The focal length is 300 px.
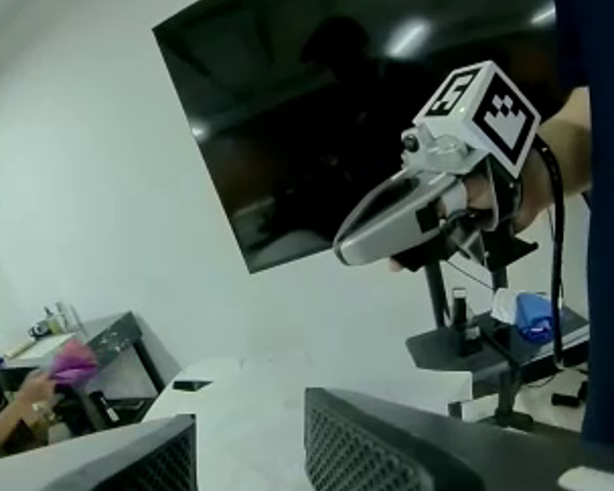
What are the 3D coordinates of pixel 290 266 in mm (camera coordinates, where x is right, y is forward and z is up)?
(-64, 1242, -86)

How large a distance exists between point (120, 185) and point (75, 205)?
1.090 feet

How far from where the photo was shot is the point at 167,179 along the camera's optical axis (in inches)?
47.30

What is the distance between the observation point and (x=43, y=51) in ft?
3.565

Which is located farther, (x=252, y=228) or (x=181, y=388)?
(x=181, y=388)

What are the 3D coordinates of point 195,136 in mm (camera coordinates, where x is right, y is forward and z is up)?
(-271, 705, 275)

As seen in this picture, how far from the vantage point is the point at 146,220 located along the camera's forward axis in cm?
125.7

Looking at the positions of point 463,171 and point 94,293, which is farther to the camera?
point 94,293

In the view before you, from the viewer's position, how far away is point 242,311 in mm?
1315

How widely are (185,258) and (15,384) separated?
45.94 inches

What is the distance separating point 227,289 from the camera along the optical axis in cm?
129.6

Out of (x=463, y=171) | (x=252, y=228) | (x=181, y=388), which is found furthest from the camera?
(x=181, y=388)

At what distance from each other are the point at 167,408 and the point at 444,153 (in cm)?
131.6

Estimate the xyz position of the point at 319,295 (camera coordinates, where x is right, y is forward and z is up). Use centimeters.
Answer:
(5.2, 126.1, -20.4)

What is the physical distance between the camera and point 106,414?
118.1cm

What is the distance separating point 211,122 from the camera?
69.3 centimetres

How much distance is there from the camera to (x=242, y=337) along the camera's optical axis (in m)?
1.348

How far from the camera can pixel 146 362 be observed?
1420 millimetres

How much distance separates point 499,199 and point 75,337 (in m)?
1.698

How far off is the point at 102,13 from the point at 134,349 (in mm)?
1711

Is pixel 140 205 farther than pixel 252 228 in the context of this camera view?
Yes

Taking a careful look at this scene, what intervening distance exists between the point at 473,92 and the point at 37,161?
192.2 centimetres

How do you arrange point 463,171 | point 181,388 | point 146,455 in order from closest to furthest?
1. point 146,455
2. point 463,171
3. point 181,388
